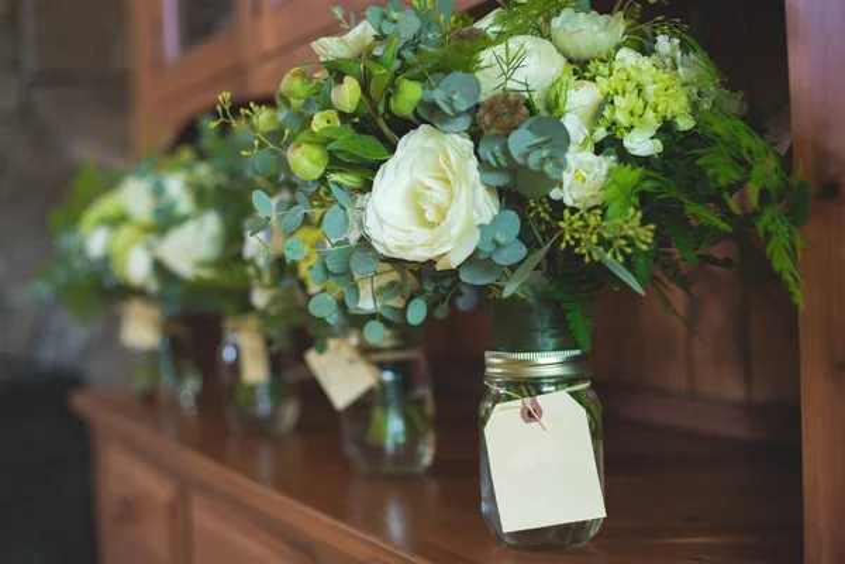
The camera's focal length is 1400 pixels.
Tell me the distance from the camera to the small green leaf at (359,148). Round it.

88cm.

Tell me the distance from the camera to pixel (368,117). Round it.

90cm.

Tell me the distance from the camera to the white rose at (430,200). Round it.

85cm.

